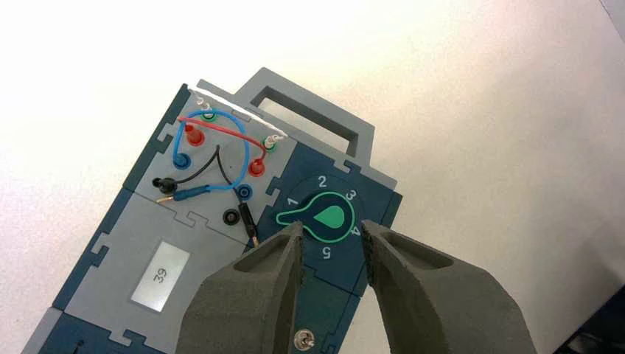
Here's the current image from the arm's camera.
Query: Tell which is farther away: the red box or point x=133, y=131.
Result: The camera can't see the red box from here.
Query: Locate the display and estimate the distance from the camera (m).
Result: x=160, y=275, 0.259 m
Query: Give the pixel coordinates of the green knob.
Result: x=329, y=215
